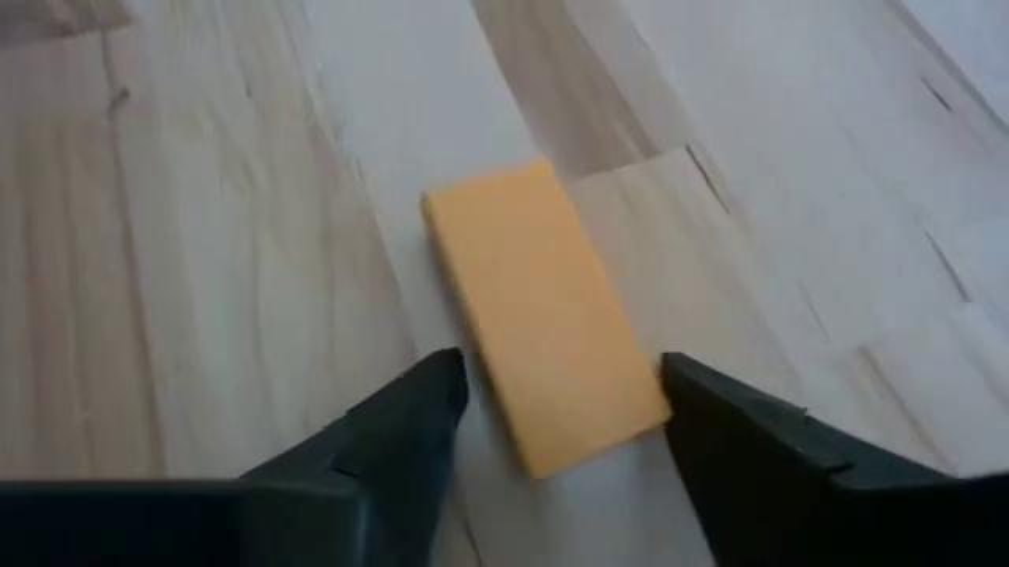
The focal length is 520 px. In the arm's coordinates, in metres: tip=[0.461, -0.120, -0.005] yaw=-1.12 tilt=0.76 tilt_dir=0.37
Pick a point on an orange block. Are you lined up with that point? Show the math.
Orange block: pixel (541, 315)
Spot straight below the gripper: (561, 375)
Error right in the image ≈ -0.007 m
Error up in the image ≈ 0.007 m
Image right, in the arm's axes = (cos(yaw), sin(yaw)) = (cos(-1.12), sin(-1.12)) = (0.436, -0.900)
Image up, in the arm's axes = (-sin(yaw), cos(yaw)) = (0.900, 0.436)
Move = error right * image right + error up * image up = -0.007 * (0.436, -0.900) + 0.007 * (0.900, 0.436) = (0.003, 0.009) m
New position = tip + move = (0.461, -0.120) + (0.003, 0.009) = (0.464, -0.111) m
Length of the move = sqrt(0.003^2 + 0.009^2) = 0.009 m
Lined up (within 0.02 m)? 0.009 < 0.02, so yes
